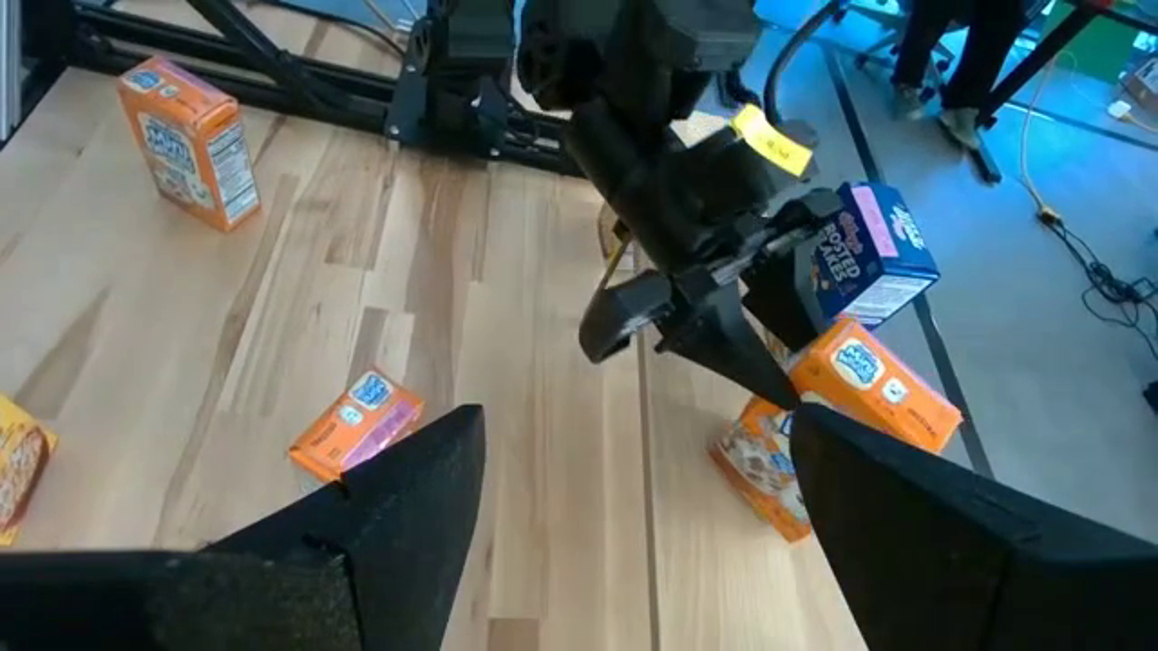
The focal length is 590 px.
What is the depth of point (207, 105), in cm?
43.5
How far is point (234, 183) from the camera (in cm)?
49.0
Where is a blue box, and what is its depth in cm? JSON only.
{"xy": [874, 268], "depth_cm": 34.2}
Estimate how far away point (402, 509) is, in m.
0.071
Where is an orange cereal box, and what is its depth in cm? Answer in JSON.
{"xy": [845, 369], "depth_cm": 27.9}
